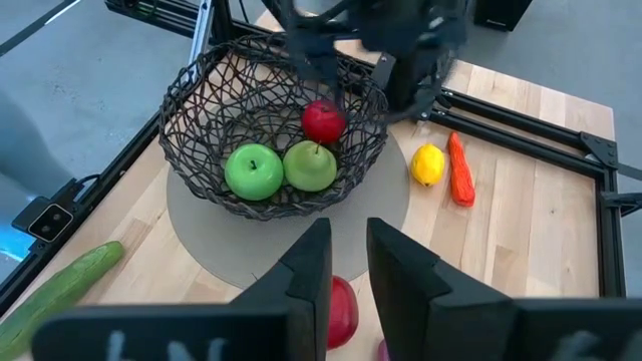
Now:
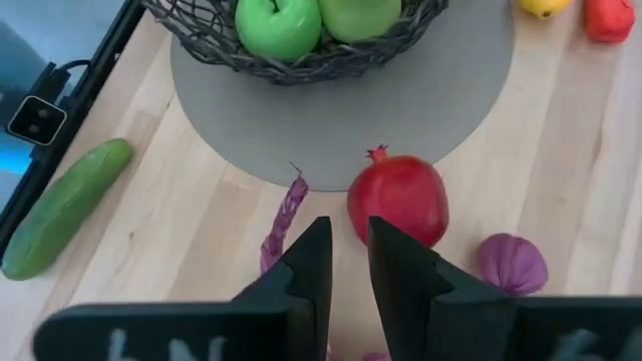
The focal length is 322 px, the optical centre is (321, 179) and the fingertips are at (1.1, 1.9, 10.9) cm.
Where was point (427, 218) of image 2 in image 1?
[343, 322]
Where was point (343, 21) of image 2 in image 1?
[298, 178]
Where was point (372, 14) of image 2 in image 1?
[317, 177]
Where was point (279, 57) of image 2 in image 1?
[252, 197]
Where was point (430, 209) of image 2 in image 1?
[345, 315]
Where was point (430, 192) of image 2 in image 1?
[345, 302]
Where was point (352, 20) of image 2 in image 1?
[304, 178]
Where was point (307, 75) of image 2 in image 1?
[271, 218]
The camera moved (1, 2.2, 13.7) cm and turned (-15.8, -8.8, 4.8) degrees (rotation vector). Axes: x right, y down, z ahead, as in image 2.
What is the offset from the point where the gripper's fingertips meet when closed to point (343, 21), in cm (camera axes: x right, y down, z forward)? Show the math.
Same point in image 1: (298, 178)
Lens distortion: small
With the camera's turn undone = (298, 178) rotated by (15.8, 8.8, -4.8) degrees = (344, 87)
Shift in y = 87 - 21 = 66 px
Pixels from centre = 87 - 179 = -92 px
Depth = (focal length * move down - pixels from centre * move ahead) / shift = (322 * 2.2 - (-92) * 13.7) / 66 = (708.4 - (-1260.4)) / 66 = 1968.8 / 66 = 29.8 cm
Right of the camera = (x - centre x) * depth / focal length = (343 - 321) * 29.8 / 322 = 2.0 cm
Down from the camera = (y - centre y) * depth / focal length = (21 - 179) * 29.8 / 322 = -14.6 cm
Offset = (right, down, depth) - fingertips = (2.0, -14.6, 29.8) - (1.1, 1.9, 10.9) = (0.9, -16.5, 18.9) cm
Would the fingertips close on that exact spot? no
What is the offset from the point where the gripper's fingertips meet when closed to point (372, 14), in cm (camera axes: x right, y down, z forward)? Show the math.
Same point in image 1: (317, 177)
Lens distortion: small
With the camera's turn undone = (317, 177) rotated by (15.8, 8.8, -4.8) degrees = (364, 83)
Shift in y = 83 - 14 = 69 px
Pixels from centre = 83 - 179 = -96 px
Depth = (focal length * move down - pixels from centre * move ahead) / shift = (322 * 2.2 - (-96) * 13.7) / 69 = (708.4 - (-1315.2)) / 69 = 2023.6 / 69 = 29.3 cm
Right of the camera = (x - centre x) * depth / focal length = (372 - 321) * 29.3 / 322 = 4.6 cm
Down from the camera = (y - centre y) * depth / focal length = (14 - 179) * 29.3 / 322 = -15.0 cm
Offset = (right, down, depth) - fingertips = (4.6, -15.0, 29.3) - (1.1, 1.9, 10.9) = (3.5, -16.9, 18.4) cm
Would the fingertips close on that exact spot? no
